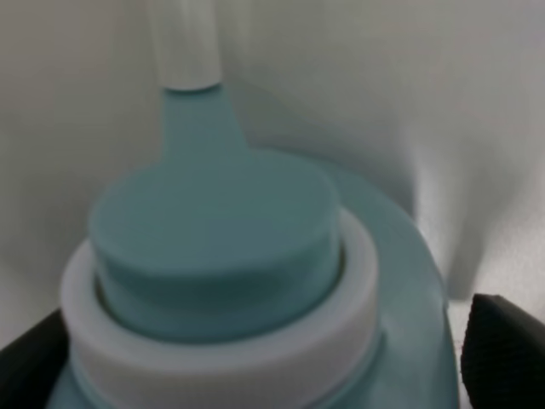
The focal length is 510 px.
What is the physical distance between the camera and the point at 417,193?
111 mm

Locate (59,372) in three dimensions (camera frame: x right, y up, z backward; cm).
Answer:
(-4.0, -3.1, -9.8)

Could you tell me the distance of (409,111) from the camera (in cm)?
10.3

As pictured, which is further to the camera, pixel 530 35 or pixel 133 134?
pixel 133 134

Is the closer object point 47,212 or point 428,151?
point 428,151

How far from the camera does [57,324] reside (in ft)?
0.332

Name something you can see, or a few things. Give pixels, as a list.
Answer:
- sharpener (212, 246)

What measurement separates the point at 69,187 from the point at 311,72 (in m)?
0.064

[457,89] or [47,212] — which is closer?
[457,89]

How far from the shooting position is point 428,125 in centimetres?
10.3

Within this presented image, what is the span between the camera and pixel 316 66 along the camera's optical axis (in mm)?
101

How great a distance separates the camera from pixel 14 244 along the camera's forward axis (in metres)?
0.134

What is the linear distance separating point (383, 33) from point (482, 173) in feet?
0.117

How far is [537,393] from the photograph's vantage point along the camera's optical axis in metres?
0.092

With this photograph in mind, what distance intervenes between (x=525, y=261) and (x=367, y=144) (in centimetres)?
4.5

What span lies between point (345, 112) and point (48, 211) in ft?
0.250

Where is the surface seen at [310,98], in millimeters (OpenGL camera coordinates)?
(8, 22, -105)

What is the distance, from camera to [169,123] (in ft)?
0.370
